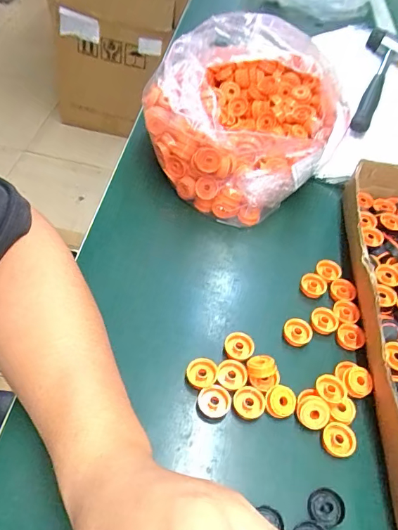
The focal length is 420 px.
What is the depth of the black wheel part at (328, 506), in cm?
30.4
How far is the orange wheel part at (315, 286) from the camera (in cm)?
42.4
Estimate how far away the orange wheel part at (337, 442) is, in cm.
33.4
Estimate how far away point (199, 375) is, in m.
0.355
